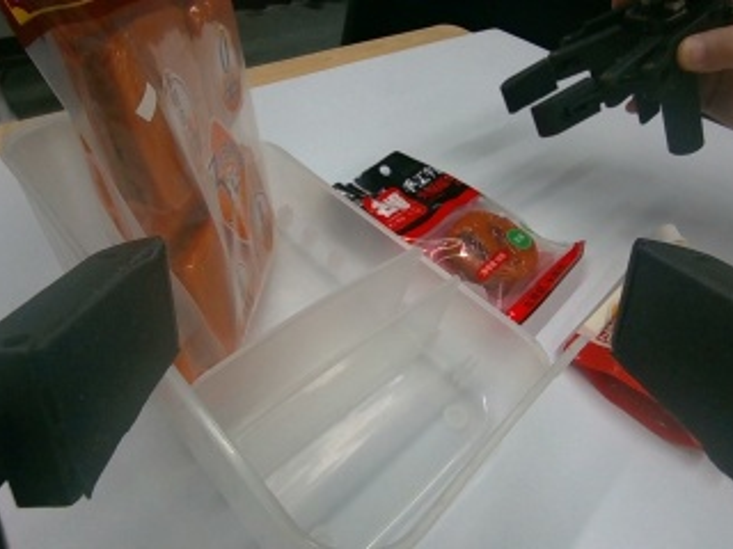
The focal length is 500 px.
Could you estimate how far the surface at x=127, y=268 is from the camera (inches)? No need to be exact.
About 3 inches.
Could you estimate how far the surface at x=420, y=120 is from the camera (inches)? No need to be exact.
About 18 inches.
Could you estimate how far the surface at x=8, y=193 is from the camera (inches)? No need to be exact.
About 13 inches.
